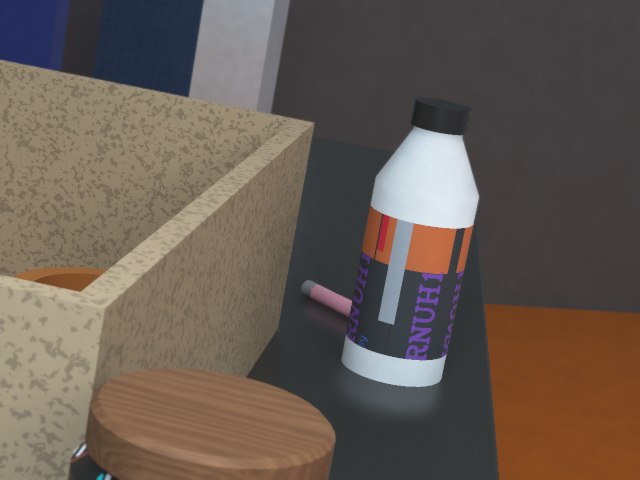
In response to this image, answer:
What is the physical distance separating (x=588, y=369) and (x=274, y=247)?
8.214 feet

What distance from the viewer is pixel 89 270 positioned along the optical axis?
2.620ft

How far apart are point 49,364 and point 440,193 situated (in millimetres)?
361

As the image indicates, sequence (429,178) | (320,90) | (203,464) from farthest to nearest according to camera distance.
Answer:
(320,90) > (429,178) > (203,464)

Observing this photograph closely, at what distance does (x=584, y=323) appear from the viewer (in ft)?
11.61

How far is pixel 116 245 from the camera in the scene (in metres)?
0.84

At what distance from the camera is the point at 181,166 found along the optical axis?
825mm

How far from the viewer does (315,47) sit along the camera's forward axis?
10.518ft

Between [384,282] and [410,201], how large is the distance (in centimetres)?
4.6

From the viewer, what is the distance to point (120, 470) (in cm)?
39.1

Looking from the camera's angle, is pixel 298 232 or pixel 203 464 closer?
pixel 203 464

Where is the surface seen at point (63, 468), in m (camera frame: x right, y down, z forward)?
(-0.077, 0.068, 0.446)

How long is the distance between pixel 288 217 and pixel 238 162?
49mm

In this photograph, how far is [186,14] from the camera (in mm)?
2845

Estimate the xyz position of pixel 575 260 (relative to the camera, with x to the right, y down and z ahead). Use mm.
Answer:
(617, 50, 3609)

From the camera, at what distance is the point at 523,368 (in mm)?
3106

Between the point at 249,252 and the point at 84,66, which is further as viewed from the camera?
the point at 84,66
